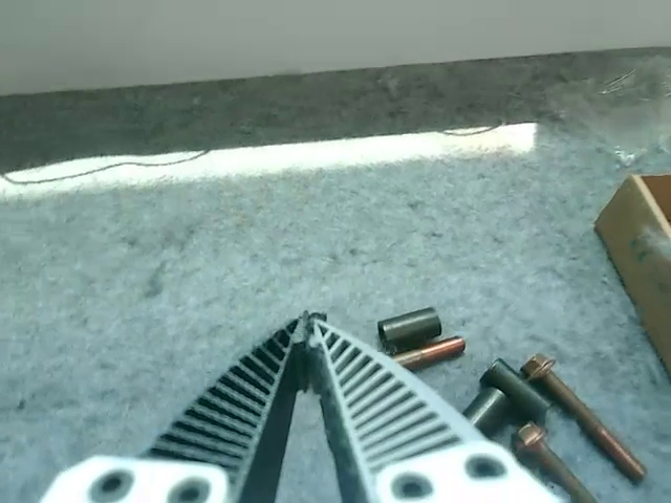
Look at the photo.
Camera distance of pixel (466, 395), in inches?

Maybe 10.4 inches.

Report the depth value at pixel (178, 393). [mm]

Depth: 265 millimeters.

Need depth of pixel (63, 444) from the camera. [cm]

Roughly 24.9 centimeters.

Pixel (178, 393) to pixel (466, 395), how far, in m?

I get 0.161 meters.

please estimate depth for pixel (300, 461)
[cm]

Close to 24.4 centimeters.

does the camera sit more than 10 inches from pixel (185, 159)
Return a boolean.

True

